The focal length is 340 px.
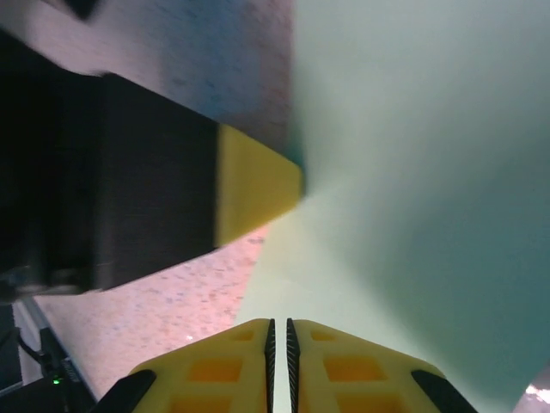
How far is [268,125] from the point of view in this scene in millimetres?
131

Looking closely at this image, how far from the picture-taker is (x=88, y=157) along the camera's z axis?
0.294 ft

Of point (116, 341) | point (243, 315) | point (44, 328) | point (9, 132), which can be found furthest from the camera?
point (44, 328)

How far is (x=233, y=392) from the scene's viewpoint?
5.6 cm

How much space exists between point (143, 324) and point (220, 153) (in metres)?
0.19

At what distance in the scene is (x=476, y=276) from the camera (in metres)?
0.09

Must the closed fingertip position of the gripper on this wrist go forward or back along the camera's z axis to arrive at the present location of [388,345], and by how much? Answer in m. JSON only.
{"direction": "forward", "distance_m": 0.017}

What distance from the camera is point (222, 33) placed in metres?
0.14

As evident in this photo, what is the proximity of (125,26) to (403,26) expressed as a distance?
0.17 meters

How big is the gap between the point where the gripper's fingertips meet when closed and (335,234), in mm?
41

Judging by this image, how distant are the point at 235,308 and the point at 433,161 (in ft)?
0.37

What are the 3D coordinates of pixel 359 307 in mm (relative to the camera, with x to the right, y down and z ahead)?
(29, 34, 116)

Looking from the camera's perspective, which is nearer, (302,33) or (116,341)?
(302,33)

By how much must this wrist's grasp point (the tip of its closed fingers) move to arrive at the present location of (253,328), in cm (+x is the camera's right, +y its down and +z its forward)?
(-0.7, -0.6, -1.1)

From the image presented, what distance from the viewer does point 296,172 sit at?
118 millimetres

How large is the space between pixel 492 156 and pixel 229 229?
0.232ft

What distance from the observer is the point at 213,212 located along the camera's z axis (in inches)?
3.67

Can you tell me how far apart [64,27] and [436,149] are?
0.943 ft

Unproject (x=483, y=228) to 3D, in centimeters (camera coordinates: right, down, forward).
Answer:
(5.4, 0.5, 8.7)

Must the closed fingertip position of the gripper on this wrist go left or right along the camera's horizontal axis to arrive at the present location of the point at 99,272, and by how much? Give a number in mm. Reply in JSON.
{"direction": "left", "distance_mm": 48}

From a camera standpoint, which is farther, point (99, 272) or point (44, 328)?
point (44, 328)

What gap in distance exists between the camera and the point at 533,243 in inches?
3.15

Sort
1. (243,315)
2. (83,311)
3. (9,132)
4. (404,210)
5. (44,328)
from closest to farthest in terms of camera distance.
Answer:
(9,132), (404,210), (243,315), (83,311), (44,328)

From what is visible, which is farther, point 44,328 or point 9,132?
point 44,328

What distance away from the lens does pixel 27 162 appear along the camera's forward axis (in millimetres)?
85

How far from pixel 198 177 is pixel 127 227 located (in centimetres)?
2.3

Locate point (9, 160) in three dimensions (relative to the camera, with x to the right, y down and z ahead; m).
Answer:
(-0.065, -0.012, 0.081)
